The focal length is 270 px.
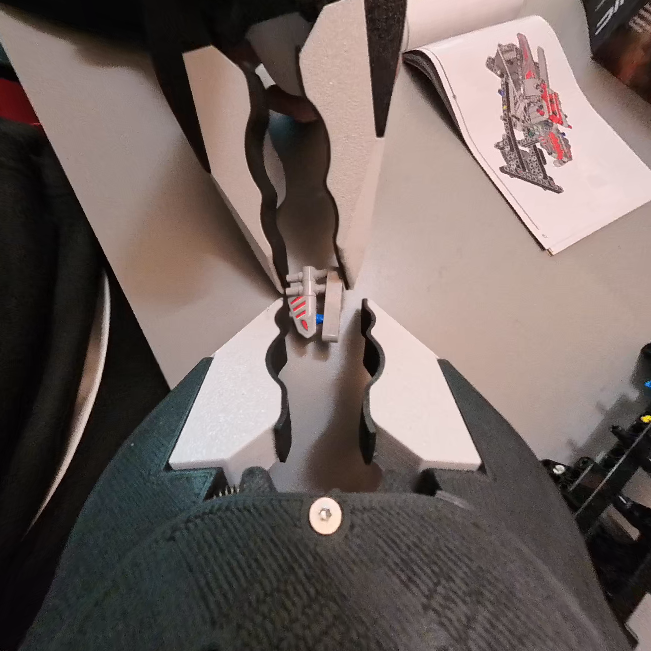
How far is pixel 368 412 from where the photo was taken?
0.242 ft

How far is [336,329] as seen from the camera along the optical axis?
135 mm

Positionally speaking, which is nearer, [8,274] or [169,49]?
[169,49]

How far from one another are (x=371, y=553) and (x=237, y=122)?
0.475 feet

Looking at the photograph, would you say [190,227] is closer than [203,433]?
No

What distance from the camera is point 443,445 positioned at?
2.60 inches

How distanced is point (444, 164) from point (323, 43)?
5.15 inches

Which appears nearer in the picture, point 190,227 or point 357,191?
point 357,191

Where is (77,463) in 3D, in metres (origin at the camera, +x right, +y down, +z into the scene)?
(-0.159, 0.089, 0.176)

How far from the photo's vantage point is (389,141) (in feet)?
0.636

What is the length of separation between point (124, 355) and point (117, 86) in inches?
7.11

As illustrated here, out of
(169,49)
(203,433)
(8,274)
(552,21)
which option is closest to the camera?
(203,433)

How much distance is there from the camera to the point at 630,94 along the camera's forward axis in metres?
0.235

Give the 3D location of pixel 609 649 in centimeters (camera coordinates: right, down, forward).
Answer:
(4.1, 4.6, 3.9)

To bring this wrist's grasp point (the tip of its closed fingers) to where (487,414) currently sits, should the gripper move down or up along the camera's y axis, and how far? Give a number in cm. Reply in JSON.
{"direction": "down", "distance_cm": 3.8}

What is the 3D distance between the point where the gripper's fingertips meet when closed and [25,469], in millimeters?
198

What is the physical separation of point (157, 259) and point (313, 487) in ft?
0.487

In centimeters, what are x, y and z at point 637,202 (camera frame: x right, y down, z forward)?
(23.3, -9.2, 20.4)

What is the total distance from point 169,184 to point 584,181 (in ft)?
0.956

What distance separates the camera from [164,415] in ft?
0.237

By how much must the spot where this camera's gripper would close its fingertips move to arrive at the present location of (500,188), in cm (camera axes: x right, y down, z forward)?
(12.4, -8.2, 4.1)

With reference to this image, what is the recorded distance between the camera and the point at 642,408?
16.2 cm

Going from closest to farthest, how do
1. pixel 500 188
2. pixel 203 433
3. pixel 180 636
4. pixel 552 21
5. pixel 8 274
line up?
pixel 180 636 < pixel 203 433 < pixel 8 274 < pixel 500 188 < pixel 552 21

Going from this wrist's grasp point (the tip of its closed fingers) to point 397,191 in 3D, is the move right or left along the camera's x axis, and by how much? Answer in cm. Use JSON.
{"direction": "right", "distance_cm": 4.9}

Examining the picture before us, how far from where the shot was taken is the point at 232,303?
0.153 meters

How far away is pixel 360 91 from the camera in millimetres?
100

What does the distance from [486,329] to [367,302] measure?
0.289ft
